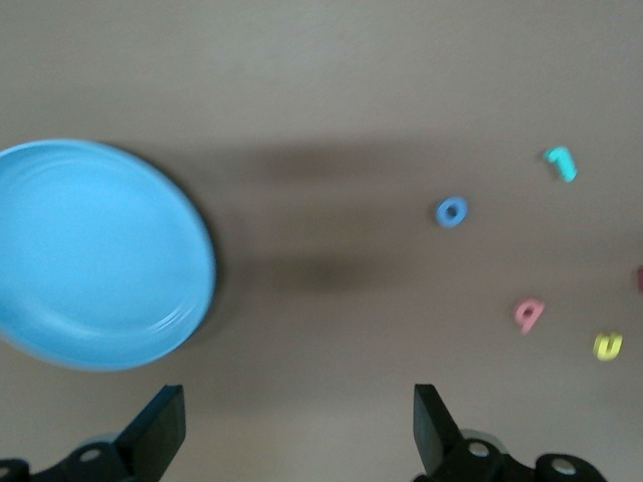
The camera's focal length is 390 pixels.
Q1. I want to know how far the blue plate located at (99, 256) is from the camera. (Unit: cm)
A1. 33.1 centimetres

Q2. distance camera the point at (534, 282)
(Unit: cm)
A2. 37.3 centimetres

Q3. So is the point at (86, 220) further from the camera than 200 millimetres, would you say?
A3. yes

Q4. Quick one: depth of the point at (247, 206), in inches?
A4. 13.0 inches

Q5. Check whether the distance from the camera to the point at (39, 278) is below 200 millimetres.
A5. no

